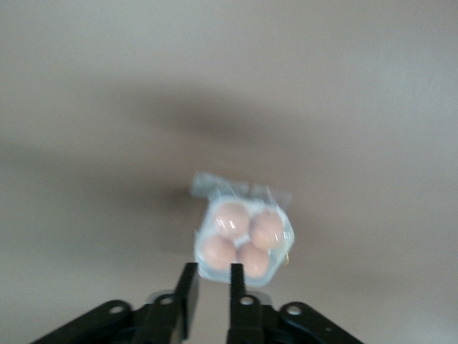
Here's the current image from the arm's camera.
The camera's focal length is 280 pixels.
The picture puts the egg near (231, 218) at a depth of 13 inches.
